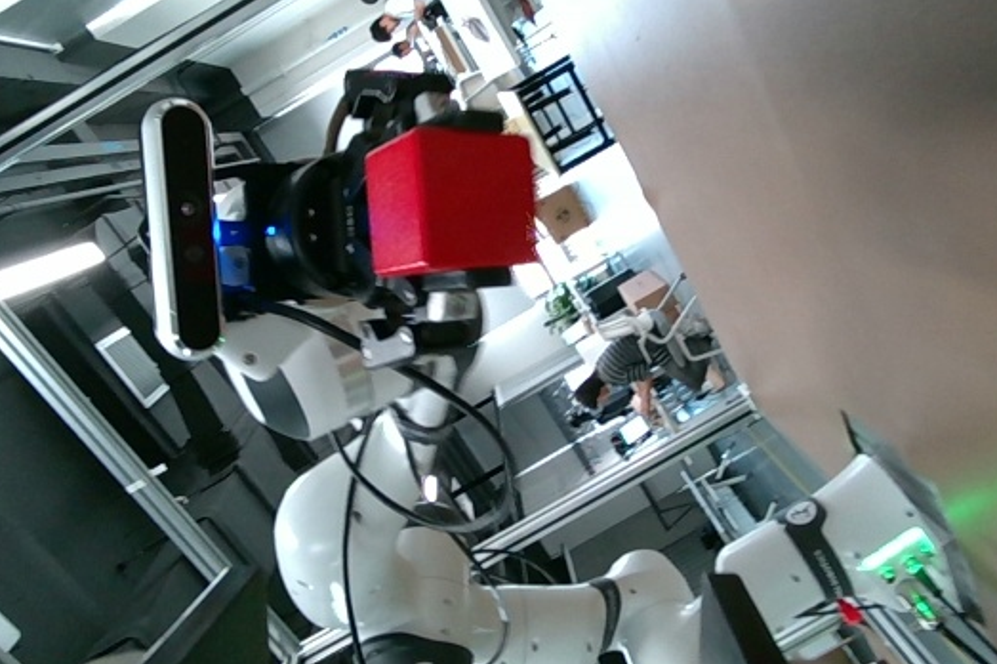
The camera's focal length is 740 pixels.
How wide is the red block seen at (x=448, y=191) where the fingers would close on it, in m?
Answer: 0.068 m.
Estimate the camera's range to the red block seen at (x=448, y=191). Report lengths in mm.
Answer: 269 mm.
